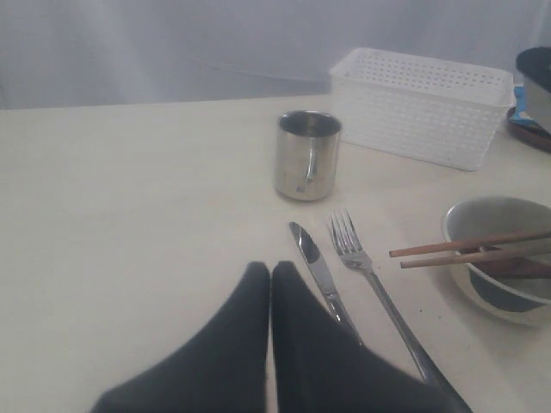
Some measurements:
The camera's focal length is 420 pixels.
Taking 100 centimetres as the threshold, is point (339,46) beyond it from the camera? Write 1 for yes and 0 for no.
0
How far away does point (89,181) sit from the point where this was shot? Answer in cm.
47.0 centimetres.
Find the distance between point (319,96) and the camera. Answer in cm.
Maybe 71.7 centimetres.
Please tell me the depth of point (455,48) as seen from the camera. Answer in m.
It's about 0.776 metres away.
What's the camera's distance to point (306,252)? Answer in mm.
It's roughly 377 millimetres from the lens.
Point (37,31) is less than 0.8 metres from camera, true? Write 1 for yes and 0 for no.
1
